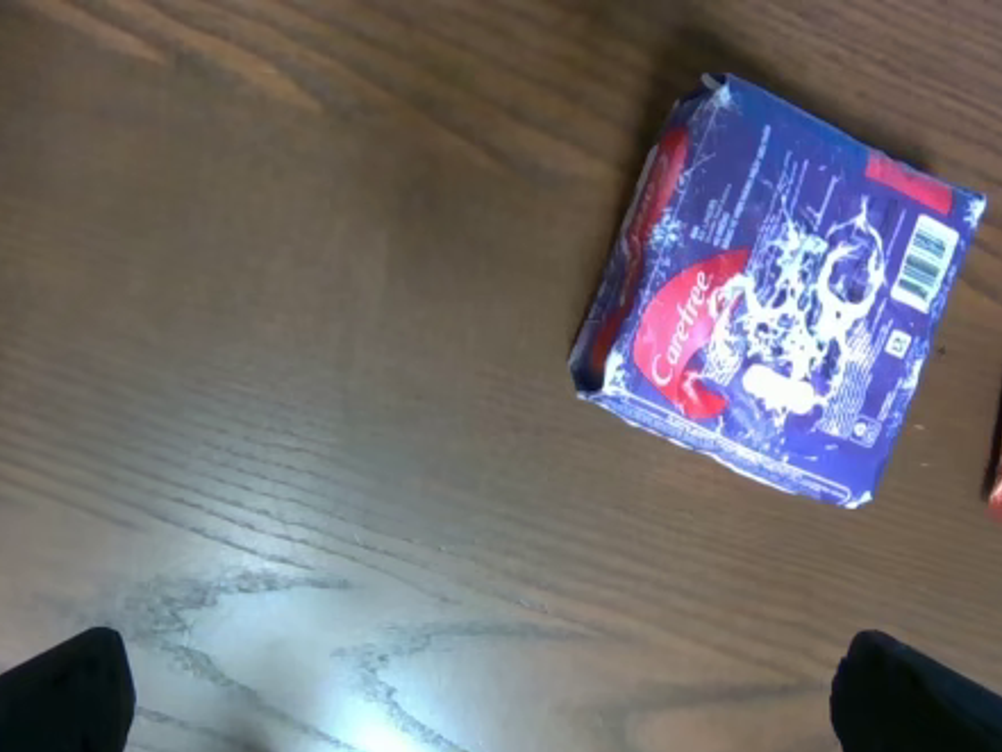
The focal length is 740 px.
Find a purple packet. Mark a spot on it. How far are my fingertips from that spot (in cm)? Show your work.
Where the fingertips would meet: at (474, 671), depth ~ 9.5 cm
Purple packet: at (755, 337), depth ~ 26.1 cm
Forward = object depth - fingertip depth = 26.1 - 9.5 = 16.6 cm
Right of the fingertips ~ 9.8 cm
Down from the fingertips ~ -6.0 cm
Distance = sqrt(forward**2 + right**2 + down**2) = sqrt(16.6**2 + 9.8**2 + (-6.0)**2) = 20.2 cm
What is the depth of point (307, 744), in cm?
31.8
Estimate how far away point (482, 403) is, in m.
0.312
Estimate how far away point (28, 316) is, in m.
0.286
